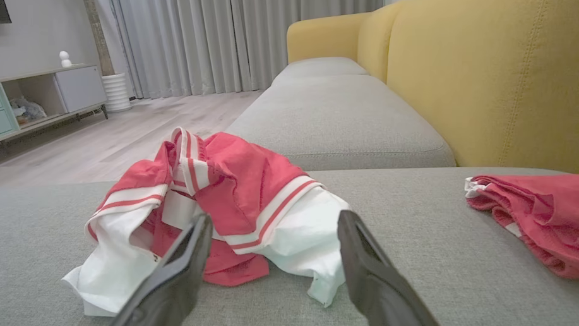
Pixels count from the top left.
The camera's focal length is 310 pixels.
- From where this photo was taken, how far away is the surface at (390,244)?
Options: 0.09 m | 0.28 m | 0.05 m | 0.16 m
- 0.28 m
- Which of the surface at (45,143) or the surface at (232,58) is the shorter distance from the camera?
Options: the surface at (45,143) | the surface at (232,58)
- the surface at (45,143)
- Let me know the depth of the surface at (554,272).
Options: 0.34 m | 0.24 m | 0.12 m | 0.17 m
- 0.24 m
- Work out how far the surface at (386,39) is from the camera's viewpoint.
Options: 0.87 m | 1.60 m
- 1.60 m
